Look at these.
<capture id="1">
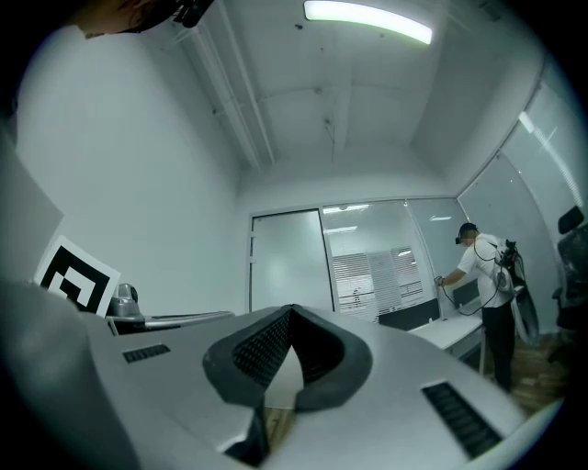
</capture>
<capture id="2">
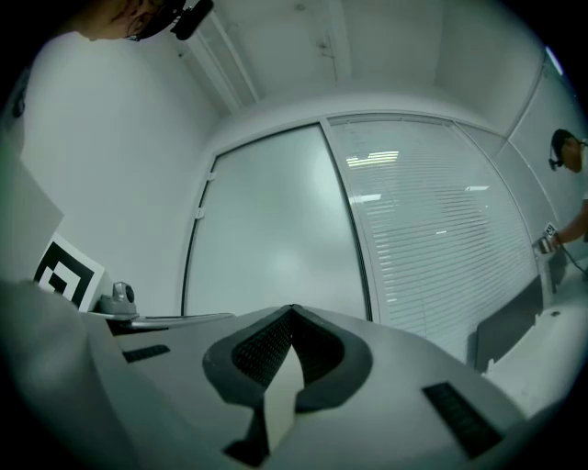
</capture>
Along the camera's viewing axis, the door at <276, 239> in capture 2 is 0.6 meters out.
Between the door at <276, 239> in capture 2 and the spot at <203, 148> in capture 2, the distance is 1.4 meters.
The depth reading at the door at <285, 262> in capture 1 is 1.5 meters.
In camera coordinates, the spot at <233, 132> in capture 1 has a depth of 1.7 meters.
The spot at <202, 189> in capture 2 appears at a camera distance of 0.9 meters.
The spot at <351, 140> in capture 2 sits 0.7 meters from the camera.
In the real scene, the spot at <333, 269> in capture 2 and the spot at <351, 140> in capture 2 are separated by 0.7 meters, point to point.
